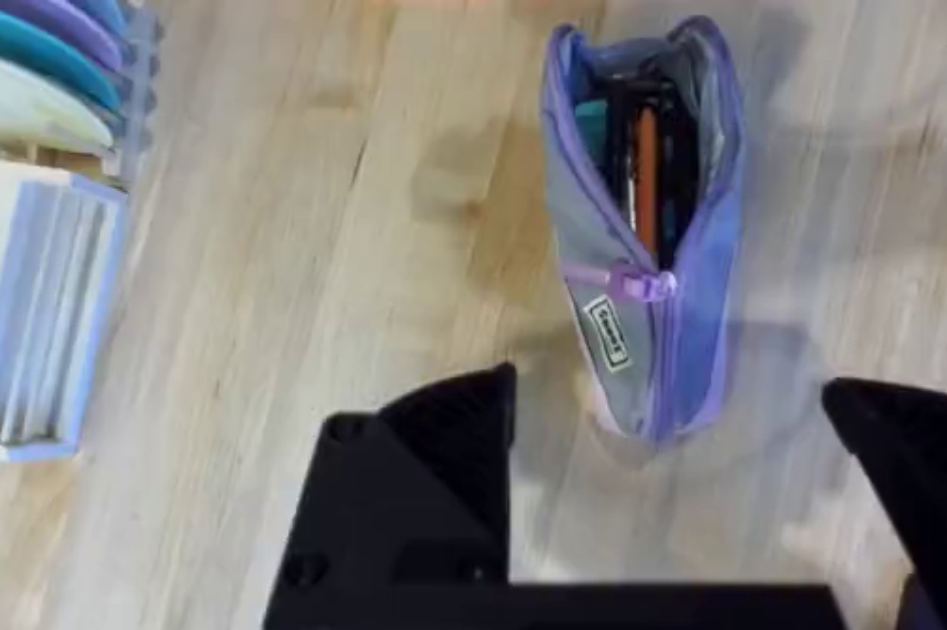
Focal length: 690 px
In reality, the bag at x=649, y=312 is 3.6 in wide.
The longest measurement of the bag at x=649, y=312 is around 8.7 in.
